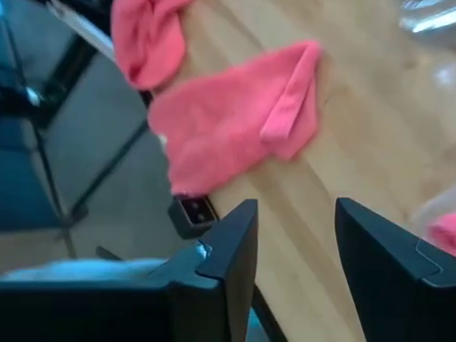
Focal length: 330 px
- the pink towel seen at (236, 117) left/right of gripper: left
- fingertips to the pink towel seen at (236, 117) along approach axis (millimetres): 301
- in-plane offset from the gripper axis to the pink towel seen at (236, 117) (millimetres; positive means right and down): (-58, 35)
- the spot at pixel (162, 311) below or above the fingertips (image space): below
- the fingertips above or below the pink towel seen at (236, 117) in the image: below
